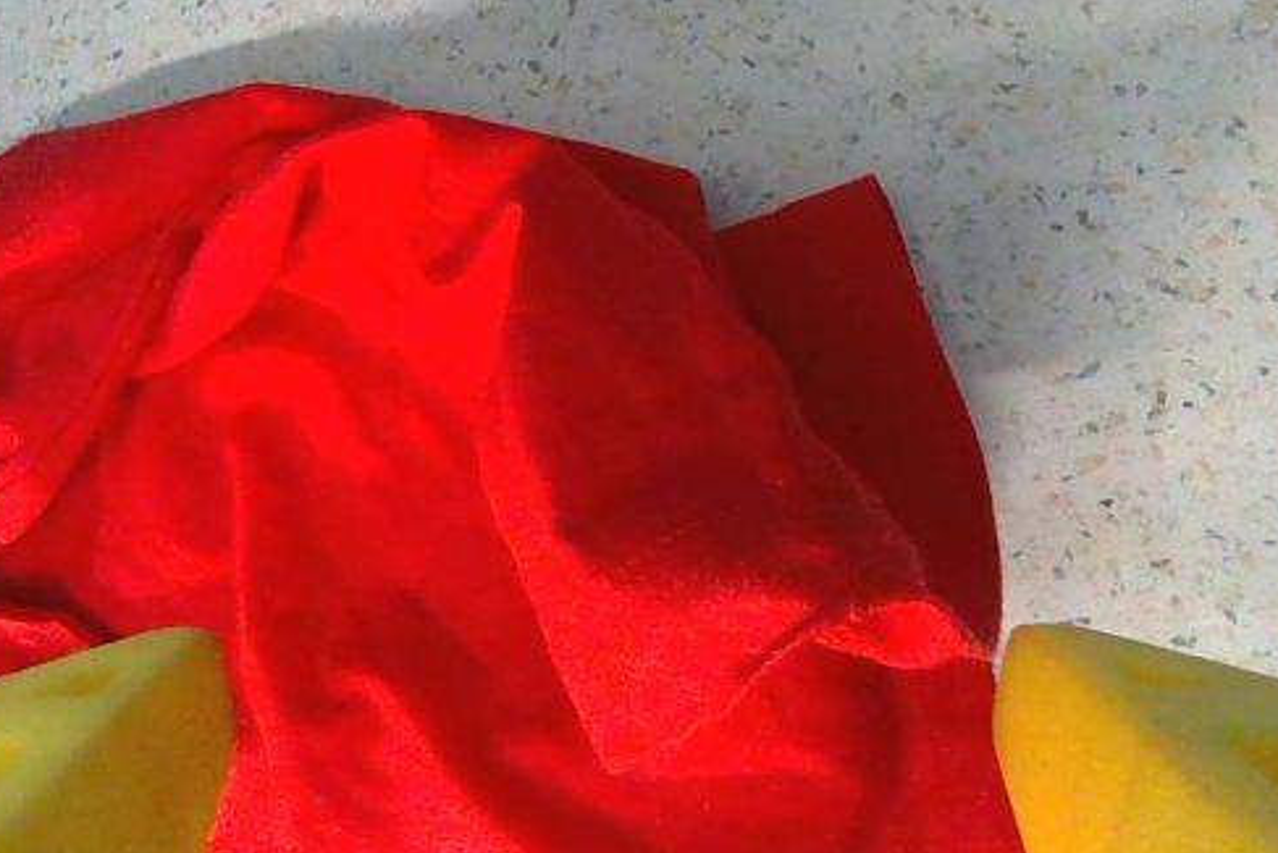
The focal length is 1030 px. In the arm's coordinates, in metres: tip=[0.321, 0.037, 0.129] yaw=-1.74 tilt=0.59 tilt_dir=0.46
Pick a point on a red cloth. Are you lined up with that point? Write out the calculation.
Red cloth: pixel (568, 505)
Spot straight below the gripper: (698, 600)
Offset right in the image: about -0.020 m
Offset up in the image: about 0.008 m
Image right, in the arm's axes = (cos(yaw), sin(yaw)) = (cos(-1.74), sin(-1.74)) = (-0.168, -0.986)
Image up, in the arm's axes = (-sin(yaw), cos(yaw)) = (0.986, -0.168)
Move = offset right * image right + offset up * image up = -0.020 * (-0.168, -0.986) + 0.008 * (0.986, -0.168) = (0.011, 0.018) m
Goal = tip + move = (0.321, 0.037) + (0.011, 0.018) = (0.332, 0.055) m
Length of the move = sqrt(0.011^2 + 0.018^2) = 0.021 m
Lined up (within 0.02 m)? 0.021 >= 0.02, so no
